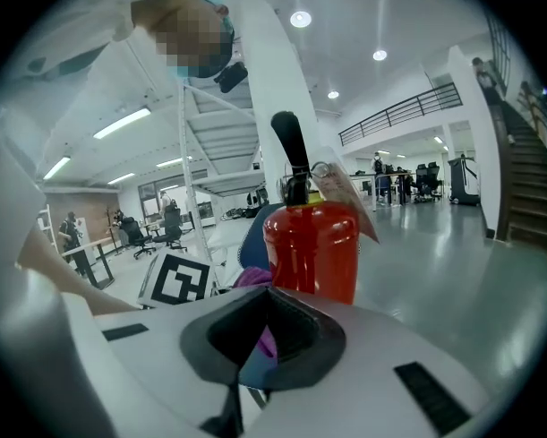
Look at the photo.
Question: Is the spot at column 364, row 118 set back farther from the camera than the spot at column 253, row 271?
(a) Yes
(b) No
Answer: (a)

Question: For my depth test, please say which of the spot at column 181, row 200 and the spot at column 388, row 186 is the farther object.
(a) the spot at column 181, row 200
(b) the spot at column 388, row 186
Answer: (a)

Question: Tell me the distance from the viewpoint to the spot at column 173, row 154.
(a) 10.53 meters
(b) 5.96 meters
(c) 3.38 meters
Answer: (c)

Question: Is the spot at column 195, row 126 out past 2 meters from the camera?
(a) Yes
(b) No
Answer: (b)

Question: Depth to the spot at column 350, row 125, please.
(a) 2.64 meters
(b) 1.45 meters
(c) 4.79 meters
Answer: (c)

